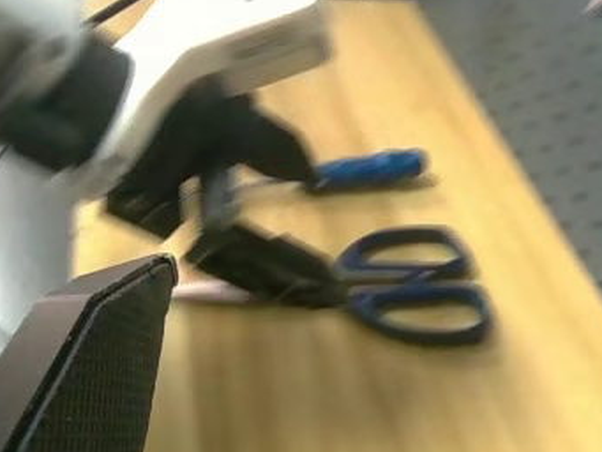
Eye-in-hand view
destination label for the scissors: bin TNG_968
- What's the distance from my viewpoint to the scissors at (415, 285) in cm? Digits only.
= 38.1
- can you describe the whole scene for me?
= a blurry view shows a black and white robot gripper reaching over a light wooden surface. a pair of scissors with dark blue handles lies by the gripper, and a tool with a bright blue handle is just beyond it. a dark textured pad pokes in at the lower left, and there's a grey dotted surface at the upper right.
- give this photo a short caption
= a robot gripper reaches down to a pair of scissors on a wooden surface.
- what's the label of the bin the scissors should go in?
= the scissors should go in bin TNG_968.
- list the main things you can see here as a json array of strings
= ["scissors", "tool with a blue handle", "black and white robot gripper", "wooden surface", "dark textured pad"]
